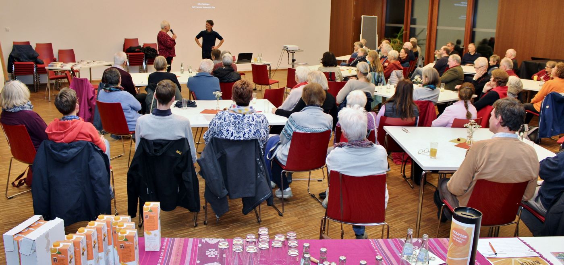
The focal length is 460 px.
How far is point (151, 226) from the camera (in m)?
2.174
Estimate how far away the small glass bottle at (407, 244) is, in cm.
209.6
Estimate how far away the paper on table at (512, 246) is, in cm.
226.8
